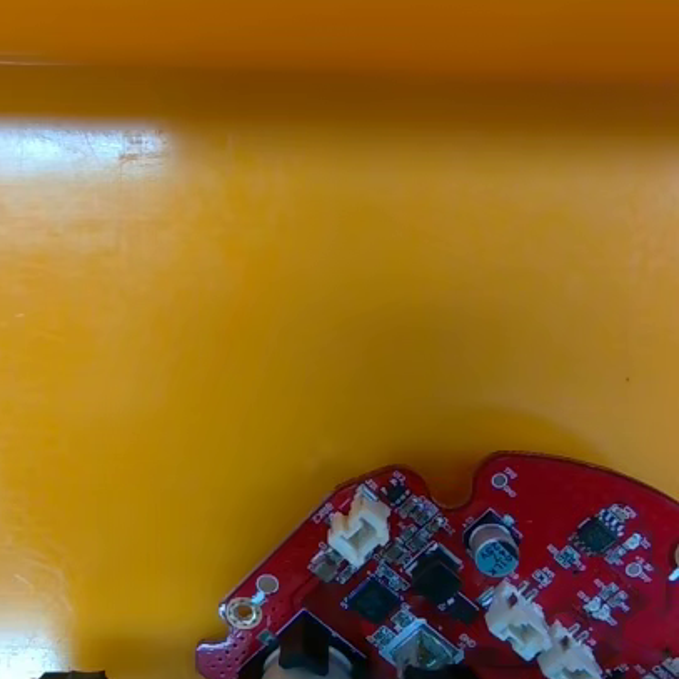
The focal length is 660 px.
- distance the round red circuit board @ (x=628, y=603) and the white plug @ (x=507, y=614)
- roughly 1.9 centimeters
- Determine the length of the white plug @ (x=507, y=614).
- roughly 1.1 centimeters
